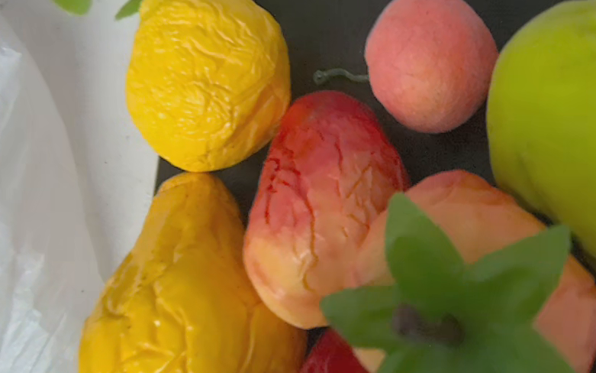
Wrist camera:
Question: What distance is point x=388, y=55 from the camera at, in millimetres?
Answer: I'd estimate 137 mm.

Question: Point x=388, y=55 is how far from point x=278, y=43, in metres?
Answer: I'd say 0.045 m.

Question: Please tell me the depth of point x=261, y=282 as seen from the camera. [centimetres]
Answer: Somewhere near 14.0 cm.

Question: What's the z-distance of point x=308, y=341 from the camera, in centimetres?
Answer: Around 17.3 cm.

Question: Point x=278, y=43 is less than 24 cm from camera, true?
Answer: yes

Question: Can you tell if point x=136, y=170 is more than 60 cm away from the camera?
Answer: no

